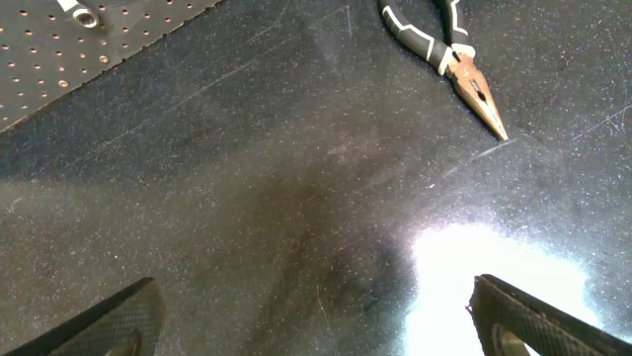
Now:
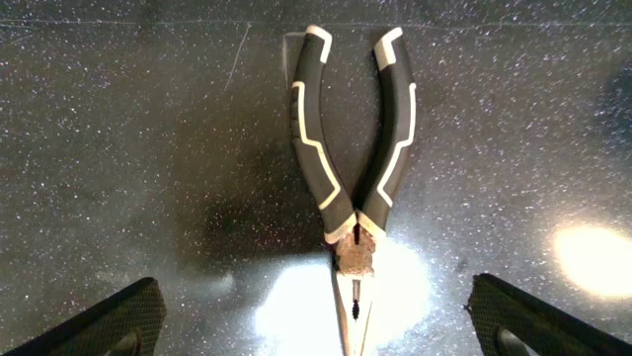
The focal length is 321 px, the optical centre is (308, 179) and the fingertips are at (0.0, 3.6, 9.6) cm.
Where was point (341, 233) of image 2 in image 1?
[446, 61]
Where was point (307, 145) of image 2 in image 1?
[404, 30]
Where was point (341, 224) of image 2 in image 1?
[443, 56]
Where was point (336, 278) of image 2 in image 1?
[458, 86]
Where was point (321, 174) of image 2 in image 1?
[418, 37]
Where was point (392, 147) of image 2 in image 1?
[450, 7]
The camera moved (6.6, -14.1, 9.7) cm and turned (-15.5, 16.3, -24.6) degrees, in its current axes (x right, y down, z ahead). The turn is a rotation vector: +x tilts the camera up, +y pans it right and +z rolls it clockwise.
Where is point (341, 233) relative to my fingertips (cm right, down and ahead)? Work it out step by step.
Match in image 1: (446, 61)
Lens distortion: small
Without the rotation = (446, 61) rotated by (15.5, -16.3, 24.6) degrees = (413, 24)
Shift in y = 24 - 233 = -209 px
Pixels from centre = 24 - 179 = -155 px
Depth = (focal length * move down - pixels from centre * move ahead) / shift = (321 * (-14.1) - (-155) * 9.7) / (-209) = (-4526.1 - (-1503.5)) / (-209) = -3022.6 / (-209) = 14.5 cm
Right of the camera = (x - centre x) * depth / focal length = (341 - 308) * 14.5 / 321 = 1.5 cm
Down from the camera = (y - centre y) * depth / focal length = (233 - 179) * 14.5 / 321 = 2.4 cm
Offset = (right, down, depth) - fingertips = (1.5, 2.4, 14.5) - (0.0, 3.6, 9.6) = (1.5, -1.2, 4.9) cm
Would the fingertips close on that exact spot? no
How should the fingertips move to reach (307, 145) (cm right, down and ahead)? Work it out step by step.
Match in image 1: (404, 30)
Lens distortion: small
Without the rotation = (404, 30) rotated by (15.5, -16.3, 24.6) degrees = (395, -32)
Shift in y = -32 - 145 = -177 px
Pixels from centre = -32 - 179 = -211 px
Depth = (focal length * move down - pixels from centre * move ahead) / shift = (321 * (-14.1) - (-211) * 9.7) / (-177) = (-4526.1 - (-2046.7)) / (-177) = -2479.4 / (-177) = 14.0 cm
Right of the camera = (x - centre x) * depth / focal length = (307 - 308) * 14.0 / 321 = 0.0 cm
Down from the camera = (y - centre y) * depth / focal length = (145 - 179) * 14.0 / 321 = -1.5 cm
Offset = (right, down, depth) - fingertips = (0.0, -1.5, 14.0) - (0.0, 3.6, 9.6) = (0.0, -5.1, 4.4) cm
Would the fingertips close on that exact spot? no
